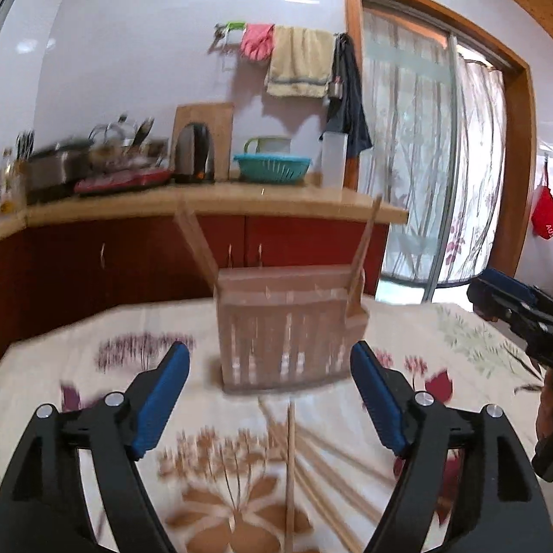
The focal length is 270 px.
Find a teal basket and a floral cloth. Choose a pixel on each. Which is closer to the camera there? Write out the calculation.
Teal basket: pixel (257, 168), depth ≈ 84.6 cm
Floral cloth: pixel (214, 473), depth ≈ 20.8 cm
Compare the depths: 20.8 < 84.6
Answer: floral cloth
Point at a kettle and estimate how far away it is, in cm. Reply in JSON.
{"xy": [193, 166], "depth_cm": 79.9}
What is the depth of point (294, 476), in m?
0.210
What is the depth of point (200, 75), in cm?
87.8
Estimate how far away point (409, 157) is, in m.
1.232
